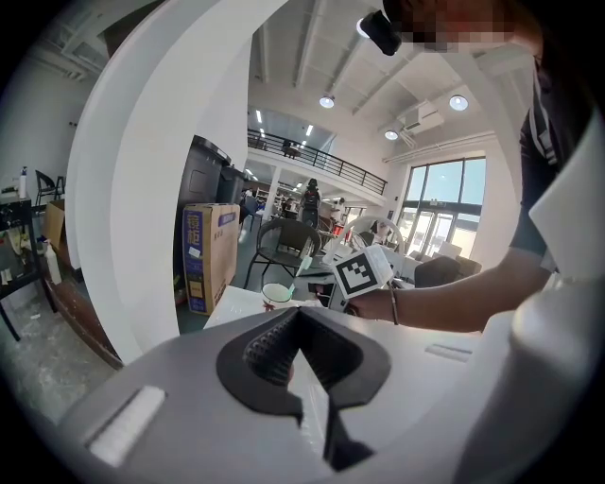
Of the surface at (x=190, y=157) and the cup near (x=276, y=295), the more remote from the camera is the surface at (x=190, y=157).
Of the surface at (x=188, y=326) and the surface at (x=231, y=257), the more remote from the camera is the surface at (x=231, y=257).
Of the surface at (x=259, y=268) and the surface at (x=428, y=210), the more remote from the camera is the surface at (x=428, y=210).
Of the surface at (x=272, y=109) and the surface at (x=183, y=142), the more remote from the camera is the surface at (x=272, y=109).
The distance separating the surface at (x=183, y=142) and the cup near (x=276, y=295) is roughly 0.505 m.
